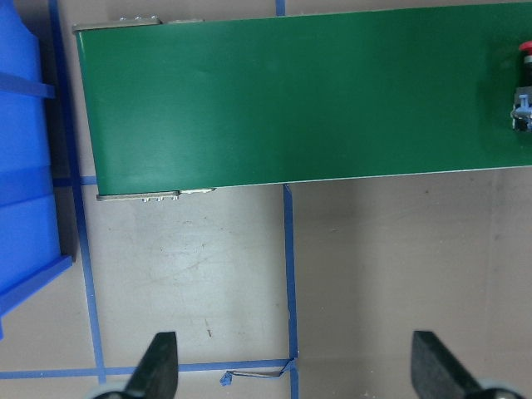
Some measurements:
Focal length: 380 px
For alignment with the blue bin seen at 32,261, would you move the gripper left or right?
left

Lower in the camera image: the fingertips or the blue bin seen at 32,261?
the fingertips

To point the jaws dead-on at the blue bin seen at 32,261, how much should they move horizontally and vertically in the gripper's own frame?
0.248 m left; 0.026 m down

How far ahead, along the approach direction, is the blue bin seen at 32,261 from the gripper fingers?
about 0.220 m

